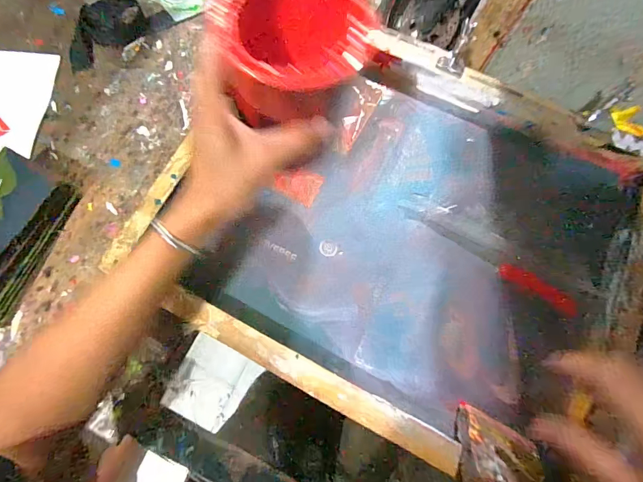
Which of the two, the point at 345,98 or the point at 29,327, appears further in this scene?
the point at 345,98

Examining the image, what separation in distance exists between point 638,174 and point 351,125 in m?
0.364

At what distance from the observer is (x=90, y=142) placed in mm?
491

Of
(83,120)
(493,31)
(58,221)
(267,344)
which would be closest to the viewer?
(267,344)

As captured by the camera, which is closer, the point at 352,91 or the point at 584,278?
the point at 584,278

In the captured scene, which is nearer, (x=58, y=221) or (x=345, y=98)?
(x=58, y=221)

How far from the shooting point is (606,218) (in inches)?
19.16

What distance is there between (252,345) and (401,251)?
208 millimetres

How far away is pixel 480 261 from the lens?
48.1 cm

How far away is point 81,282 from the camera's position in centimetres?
44.3

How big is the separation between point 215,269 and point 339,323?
157 mm

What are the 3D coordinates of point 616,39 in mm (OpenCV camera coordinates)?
(424, -293, 581)

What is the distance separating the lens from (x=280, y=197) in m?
0.486

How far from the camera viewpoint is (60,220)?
44.7 centimetres

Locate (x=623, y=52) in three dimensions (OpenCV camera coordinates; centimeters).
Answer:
(43.7, -27.6, 58.6)

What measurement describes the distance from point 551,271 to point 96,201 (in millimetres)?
567

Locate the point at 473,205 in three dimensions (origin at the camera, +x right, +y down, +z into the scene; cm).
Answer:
(19.0, -4.7, 50.4)

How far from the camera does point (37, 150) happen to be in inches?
18.85

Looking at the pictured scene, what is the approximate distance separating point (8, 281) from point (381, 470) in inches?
18.41

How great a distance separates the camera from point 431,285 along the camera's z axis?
0.467 meters

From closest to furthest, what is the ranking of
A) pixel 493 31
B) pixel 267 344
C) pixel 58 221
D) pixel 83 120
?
pixel 267 344, pixel 58 221, pixel 83 120, pixel 493 31

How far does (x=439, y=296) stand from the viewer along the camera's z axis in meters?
0.466

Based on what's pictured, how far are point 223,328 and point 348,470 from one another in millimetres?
206
